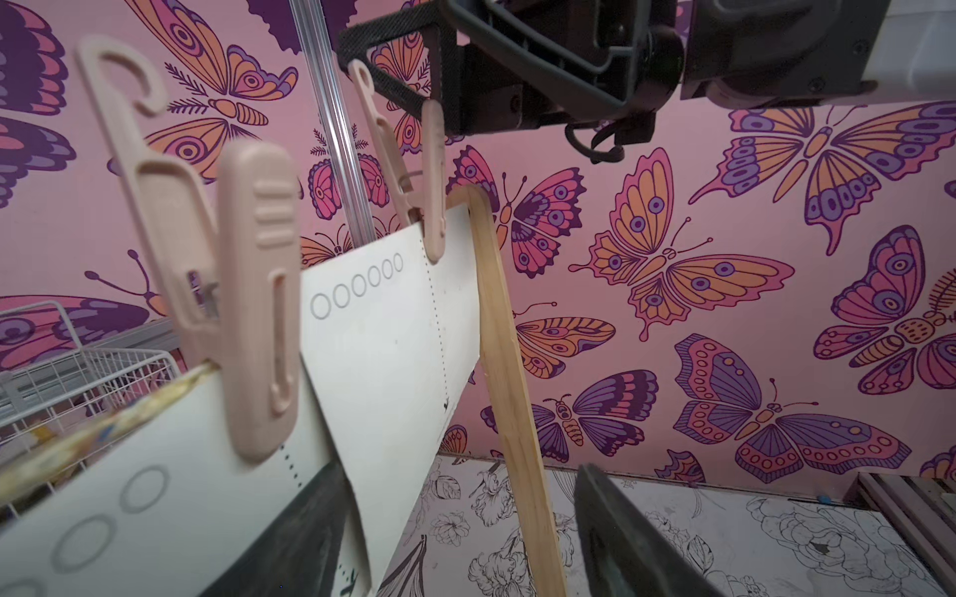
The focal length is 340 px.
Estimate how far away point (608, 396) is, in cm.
57.2
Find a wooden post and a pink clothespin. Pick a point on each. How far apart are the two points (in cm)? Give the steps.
Wooden post: at (502, 365), depth ≈ 23.0 cm
Pink clothespin: at (426, 200), depth ≈ 14.5 cm
Offset in the image plane ≈ 9.5 cm
Depth offset = 23.0 − 14.5 = 8.5 cm
Distance = √(offset in the image plane² + depth offset²) = √(9.5² + 8.5²) = 12.7 cm
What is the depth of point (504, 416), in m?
0.24
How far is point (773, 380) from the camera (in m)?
0.48
